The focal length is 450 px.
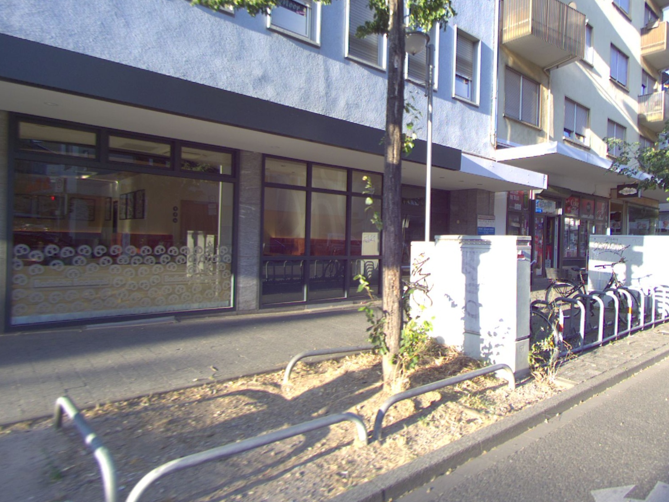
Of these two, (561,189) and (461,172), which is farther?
(561,189)

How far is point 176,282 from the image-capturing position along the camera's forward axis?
7.35 metres

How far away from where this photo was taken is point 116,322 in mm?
6748

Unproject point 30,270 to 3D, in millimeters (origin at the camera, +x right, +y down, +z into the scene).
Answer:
(-3988, 249, 6184)

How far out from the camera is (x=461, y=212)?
12.6 meters

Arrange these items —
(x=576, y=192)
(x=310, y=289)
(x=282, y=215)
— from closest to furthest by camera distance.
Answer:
(x=310, y=289), (x=282, y=215), (x=576, y=192)

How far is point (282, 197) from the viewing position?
13.5 m

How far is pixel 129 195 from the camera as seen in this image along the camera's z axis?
12899 millimetres

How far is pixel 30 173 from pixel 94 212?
8.80 ft

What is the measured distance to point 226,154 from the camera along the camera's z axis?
27.2 feet

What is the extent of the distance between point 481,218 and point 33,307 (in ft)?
33.3

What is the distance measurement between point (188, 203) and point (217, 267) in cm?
499

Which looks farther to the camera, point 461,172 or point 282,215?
point 282,215

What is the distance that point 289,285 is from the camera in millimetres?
8609

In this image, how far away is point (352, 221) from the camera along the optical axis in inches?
431

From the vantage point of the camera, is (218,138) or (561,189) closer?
(218,138)

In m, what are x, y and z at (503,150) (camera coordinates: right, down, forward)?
(4.84, -2.78, 12.52)

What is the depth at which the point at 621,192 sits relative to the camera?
53.6ft

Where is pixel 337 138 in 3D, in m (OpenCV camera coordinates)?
(0.05, -1.68, 6.93)

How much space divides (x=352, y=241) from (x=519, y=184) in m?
4.77

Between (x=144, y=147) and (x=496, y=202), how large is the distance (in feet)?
30.6

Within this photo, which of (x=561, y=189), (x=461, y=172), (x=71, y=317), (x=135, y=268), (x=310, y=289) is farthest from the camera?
(x=561, y=189)

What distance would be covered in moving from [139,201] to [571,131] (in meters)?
14.9
